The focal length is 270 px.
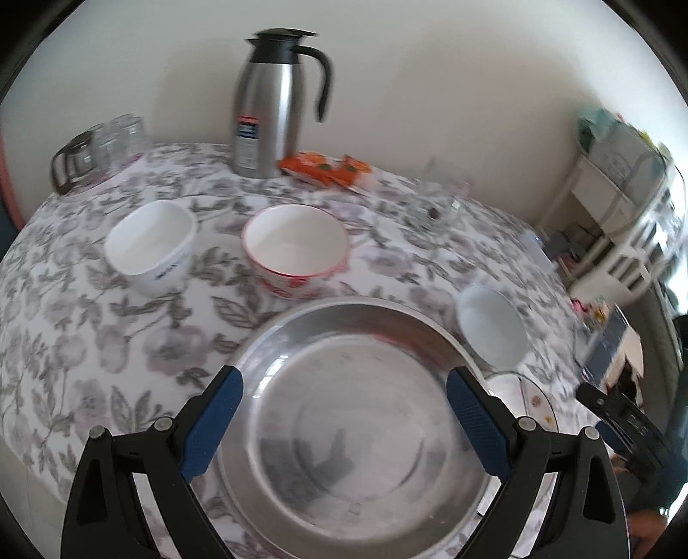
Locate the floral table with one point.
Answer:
[86, 344]

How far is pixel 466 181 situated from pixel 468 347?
0.865ft

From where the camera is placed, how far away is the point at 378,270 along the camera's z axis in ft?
1.14

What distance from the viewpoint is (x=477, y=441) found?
74 millimetres

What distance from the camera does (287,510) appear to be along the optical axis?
0.489 ft

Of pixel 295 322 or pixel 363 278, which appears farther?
pixel 363 278

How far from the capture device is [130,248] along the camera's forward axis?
0.25 metres

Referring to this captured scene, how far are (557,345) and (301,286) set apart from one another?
439 millimetres

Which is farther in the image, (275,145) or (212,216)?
(275,145)

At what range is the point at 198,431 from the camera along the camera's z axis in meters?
0.07

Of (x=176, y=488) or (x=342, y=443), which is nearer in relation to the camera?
(x=176, y=488)

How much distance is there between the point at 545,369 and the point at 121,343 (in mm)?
568

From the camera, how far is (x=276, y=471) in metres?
0.17

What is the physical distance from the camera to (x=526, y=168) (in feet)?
1.65

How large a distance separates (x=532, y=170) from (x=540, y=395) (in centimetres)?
57.5

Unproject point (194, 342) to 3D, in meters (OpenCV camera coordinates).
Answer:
(-0.151, 0.047, 0.236)

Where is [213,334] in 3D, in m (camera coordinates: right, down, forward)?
(-0.132, 0.040, 0.245)

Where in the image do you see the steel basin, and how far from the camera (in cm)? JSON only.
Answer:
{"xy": [353, 430], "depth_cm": 20.0}

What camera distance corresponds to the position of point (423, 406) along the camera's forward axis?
220mm
